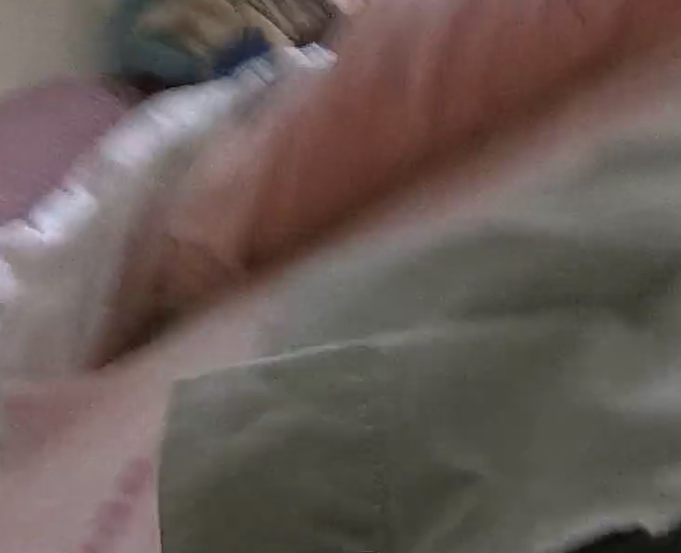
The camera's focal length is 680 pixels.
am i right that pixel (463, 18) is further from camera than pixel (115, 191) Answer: no
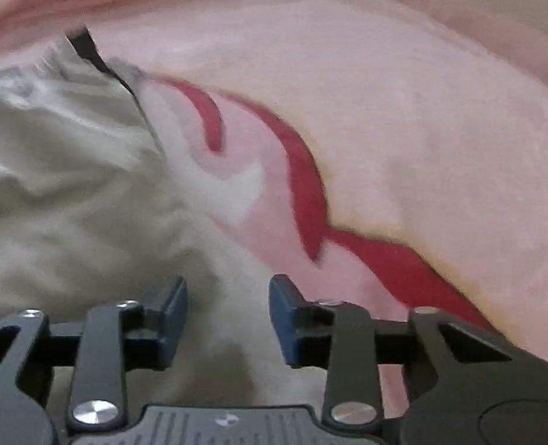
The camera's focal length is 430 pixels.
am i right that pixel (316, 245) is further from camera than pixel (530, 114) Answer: no
